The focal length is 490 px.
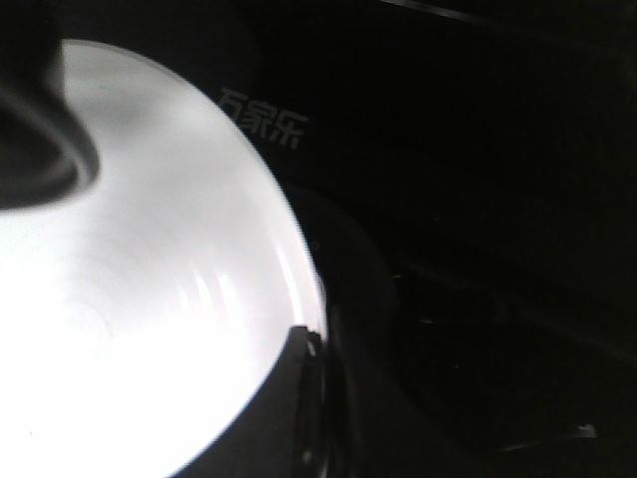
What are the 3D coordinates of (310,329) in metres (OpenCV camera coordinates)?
(-0.001, 0.023, 0.110)

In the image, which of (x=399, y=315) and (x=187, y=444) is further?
(x=399, y=315)

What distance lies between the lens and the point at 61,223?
0.501 feet

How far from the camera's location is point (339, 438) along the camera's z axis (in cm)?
9.1

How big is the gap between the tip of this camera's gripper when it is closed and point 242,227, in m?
0.046

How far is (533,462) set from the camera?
16.6cm

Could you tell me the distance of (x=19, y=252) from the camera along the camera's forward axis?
0.153m

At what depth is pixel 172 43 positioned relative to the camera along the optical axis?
247 millimetres

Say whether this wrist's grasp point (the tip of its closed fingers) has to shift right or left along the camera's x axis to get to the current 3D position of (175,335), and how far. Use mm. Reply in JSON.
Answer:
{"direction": "left", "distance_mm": 44}

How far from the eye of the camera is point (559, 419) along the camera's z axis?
0.167 meters

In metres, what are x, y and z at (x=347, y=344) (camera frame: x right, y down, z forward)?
(0.007, 0.024, 0.100)

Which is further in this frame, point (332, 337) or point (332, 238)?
point (332, 238)

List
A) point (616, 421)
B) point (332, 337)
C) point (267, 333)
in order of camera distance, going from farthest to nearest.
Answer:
1. point (616, 421)
2. point (267, 333)
3. point (332, 337)

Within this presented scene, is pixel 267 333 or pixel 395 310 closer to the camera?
pixel 267 333

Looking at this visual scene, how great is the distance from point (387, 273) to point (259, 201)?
7.3 centimetres

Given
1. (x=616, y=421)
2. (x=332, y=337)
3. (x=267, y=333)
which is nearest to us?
(x=332, y=337)

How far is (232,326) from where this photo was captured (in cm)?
13.9

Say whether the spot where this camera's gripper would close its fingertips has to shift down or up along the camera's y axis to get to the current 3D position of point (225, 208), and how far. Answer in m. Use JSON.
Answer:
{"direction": "up", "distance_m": 0.037}

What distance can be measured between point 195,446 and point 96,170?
0.281 ft

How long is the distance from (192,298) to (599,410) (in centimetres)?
13.9

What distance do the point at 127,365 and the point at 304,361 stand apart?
7.5 cm

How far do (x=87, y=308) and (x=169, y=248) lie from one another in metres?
0.032

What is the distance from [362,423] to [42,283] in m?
0.121

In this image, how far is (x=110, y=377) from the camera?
0.476 feet

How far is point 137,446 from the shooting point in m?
0.140

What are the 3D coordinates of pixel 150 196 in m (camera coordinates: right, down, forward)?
(-0.050, -0.009, 0.148)

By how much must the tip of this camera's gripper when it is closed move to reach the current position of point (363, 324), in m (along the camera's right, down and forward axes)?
(0.015, 0.005, 0.070)
